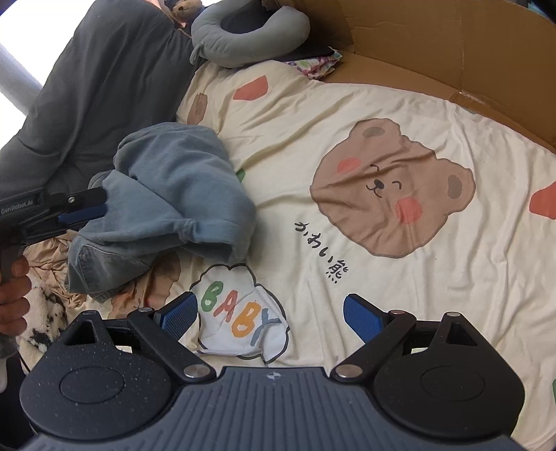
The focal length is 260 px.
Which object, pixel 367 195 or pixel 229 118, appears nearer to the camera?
pixel 367 195

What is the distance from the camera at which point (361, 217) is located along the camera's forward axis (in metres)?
0.31

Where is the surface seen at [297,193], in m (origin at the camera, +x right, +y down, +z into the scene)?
(0.034, -0.058, 0.360)

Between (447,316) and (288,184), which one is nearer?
(447,316)

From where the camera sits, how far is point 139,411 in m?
0.04

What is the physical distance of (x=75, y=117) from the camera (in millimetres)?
458

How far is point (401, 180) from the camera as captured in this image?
11.84 inches

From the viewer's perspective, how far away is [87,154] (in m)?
0.53

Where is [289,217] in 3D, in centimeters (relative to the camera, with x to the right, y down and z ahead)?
(2.2, -2.2, 35.1)

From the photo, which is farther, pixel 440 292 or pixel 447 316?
pixel 440 292

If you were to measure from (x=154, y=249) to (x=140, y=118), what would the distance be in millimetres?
418

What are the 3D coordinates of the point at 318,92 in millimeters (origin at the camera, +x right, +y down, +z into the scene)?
(88, -278, 441)

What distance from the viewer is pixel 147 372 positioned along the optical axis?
0.05 meters

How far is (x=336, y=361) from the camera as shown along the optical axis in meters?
0.24

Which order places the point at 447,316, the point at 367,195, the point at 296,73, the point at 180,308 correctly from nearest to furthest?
1. the point at 447,316
2. the point at 180,308
3. the point at 367,195
4. the point at 296,73

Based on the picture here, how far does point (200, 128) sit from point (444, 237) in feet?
1.46

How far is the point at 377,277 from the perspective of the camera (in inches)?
10.60

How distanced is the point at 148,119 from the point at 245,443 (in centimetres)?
71.0

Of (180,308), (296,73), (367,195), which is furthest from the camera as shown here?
(296,73)

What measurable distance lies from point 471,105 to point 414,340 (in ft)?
1.51

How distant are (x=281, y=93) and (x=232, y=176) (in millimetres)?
220

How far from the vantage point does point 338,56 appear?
489 mm

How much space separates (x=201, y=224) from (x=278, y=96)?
31.1 centimetres
